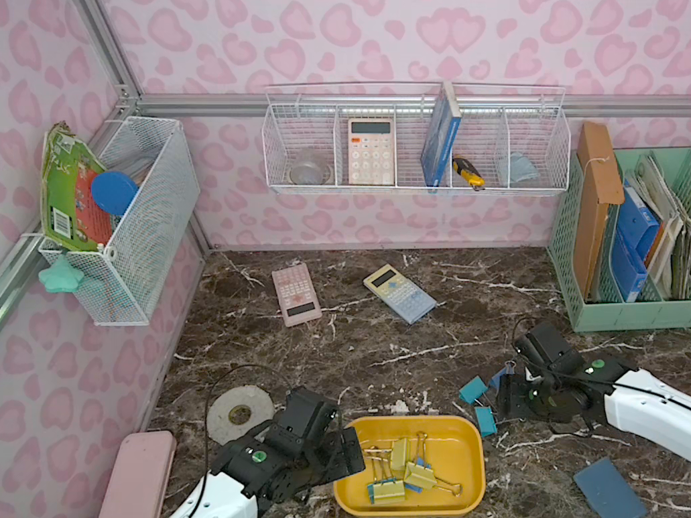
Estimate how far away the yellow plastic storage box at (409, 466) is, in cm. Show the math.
Endpoints: (409, 415), (409, 517)
Real size ≈ 17.3 cm
Size in the image = 517 - 415 = 102 px
Focal length ≈ 500 px
Distance from the camera = focal length * real size / size in the image = 500 * 17.3 / 102 = 84.8 cm
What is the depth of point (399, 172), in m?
0.997
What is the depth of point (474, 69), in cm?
94.3
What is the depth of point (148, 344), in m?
1.047
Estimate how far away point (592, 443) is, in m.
0.917
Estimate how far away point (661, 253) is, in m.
0.985
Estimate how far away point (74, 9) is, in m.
0.812
